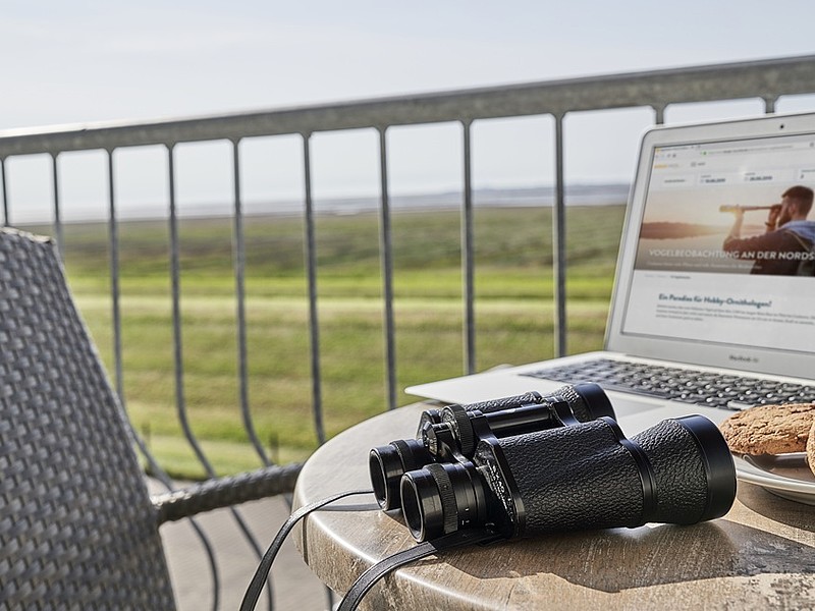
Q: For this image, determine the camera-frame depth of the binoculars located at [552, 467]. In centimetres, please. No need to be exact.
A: About 61 cm.
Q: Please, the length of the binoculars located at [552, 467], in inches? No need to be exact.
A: About 7 in.
